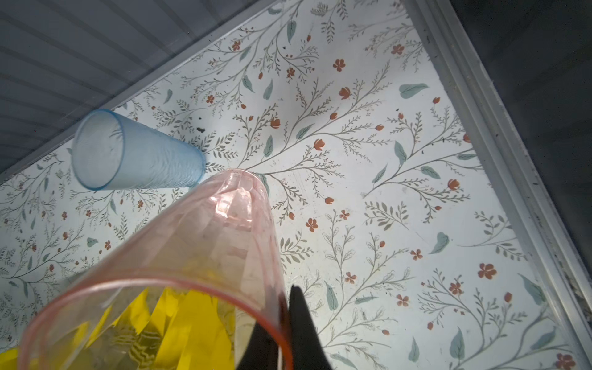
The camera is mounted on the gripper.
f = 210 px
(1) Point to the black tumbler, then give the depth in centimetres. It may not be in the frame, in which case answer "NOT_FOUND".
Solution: NOT_FOUND
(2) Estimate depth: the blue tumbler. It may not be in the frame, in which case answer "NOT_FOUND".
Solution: 22.4 cm or so.
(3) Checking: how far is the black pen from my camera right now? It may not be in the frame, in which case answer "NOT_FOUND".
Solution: NOT_FOUND
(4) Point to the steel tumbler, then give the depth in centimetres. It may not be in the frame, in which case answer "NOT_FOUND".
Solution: NOT_FOUND
